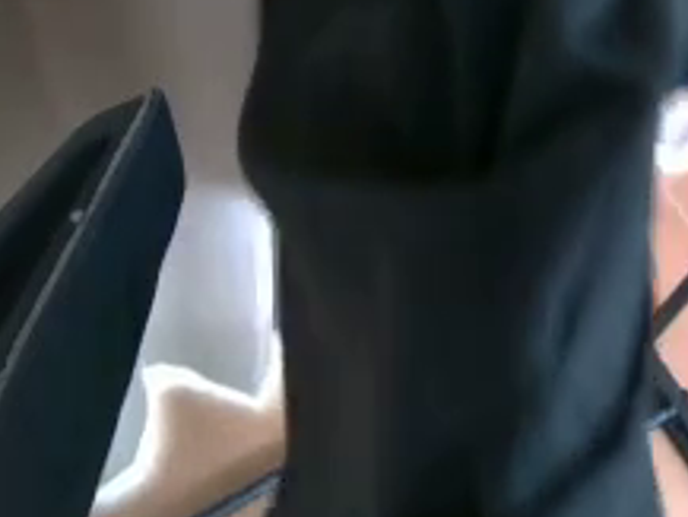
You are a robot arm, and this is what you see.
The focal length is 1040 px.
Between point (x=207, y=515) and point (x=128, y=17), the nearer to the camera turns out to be point (x=128, y=17).
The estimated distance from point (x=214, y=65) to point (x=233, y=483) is 0.64 m.
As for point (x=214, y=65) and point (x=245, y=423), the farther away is point (x=245, y=423).
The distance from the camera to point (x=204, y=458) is 1.19 m.
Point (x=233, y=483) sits 1.17 m from the camera.
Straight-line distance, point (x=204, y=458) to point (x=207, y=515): 0.06 m.
